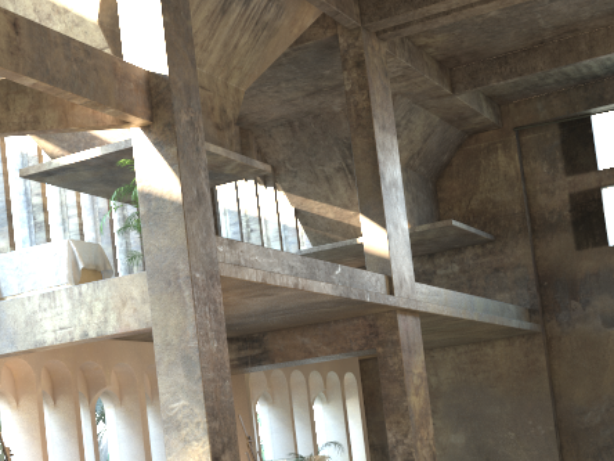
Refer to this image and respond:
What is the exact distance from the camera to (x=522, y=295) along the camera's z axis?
29.4 metres

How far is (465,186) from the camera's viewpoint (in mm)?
30328

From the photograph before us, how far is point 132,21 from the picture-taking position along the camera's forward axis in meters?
15.0

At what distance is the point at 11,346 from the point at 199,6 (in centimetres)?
622

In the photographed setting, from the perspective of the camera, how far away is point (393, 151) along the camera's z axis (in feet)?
72.8

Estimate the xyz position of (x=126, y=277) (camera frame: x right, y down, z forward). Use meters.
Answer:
(-2.25, 0.58, 15.08)

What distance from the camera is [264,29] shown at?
20.6 meters

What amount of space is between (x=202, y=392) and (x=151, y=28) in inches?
175

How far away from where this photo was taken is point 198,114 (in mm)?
15186

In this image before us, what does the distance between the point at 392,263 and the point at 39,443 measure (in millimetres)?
6867

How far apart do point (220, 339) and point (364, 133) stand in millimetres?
7796

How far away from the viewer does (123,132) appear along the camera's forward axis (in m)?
17.9

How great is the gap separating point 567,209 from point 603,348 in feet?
11.0

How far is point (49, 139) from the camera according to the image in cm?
1829

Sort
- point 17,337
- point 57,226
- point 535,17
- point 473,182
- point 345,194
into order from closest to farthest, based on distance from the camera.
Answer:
1. point 17,337
2. point 535,17
3. point 345,194
4. point 473,182
5. point 57,226

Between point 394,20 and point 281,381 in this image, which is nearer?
point 394,20

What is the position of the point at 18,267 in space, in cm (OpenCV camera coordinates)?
(-399, 50, 1661)

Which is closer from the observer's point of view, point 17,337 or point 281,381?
point 17,337

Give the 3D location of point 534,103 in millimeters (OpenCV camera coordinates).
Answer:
(5263, -2913, 29885)

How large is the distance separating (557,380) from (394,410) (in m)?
9.53

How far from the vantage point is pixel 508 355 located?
96.3 ft

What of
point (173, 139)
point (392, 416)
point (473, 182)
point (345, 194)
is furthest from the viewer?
point (473, 182)

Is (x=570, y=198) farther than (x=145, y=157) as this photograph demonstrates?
Yes
